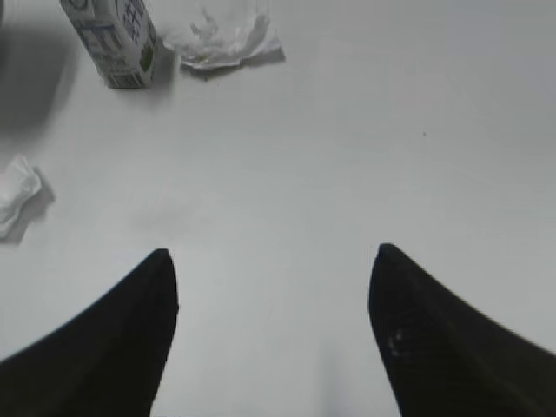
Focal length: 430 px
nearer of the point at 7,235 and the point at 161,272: the point at 161,272
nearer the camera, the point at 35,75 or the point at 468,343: the point at 468,343
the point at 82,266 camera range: 32.3 cm
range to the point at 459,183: 34.9 cm
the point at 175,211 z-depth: 34.1 cm
